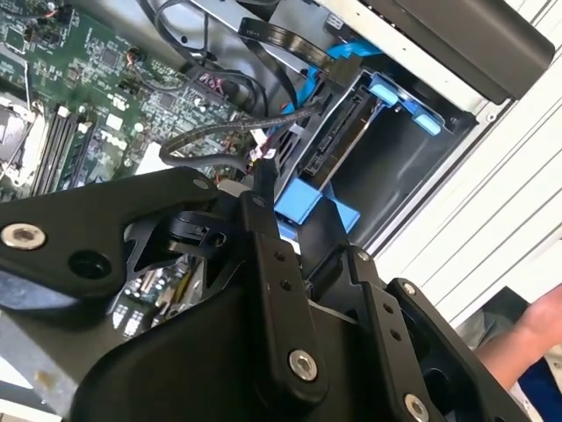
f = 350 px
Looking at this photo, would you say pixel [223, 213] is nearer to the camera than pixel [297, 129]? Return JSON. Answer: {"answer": true}
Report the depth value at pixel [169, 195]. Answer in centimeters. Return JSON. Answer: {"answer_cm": 9.8}
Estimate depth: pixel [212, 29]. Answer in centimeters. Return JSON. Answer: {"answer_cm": 31.7}
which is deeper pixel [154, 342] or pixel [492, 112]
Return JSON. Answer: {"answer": "pixel [492, 112]"}
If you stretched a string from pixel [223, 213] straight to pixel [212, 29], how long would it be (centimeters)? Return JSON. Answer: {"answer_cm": 26.5}
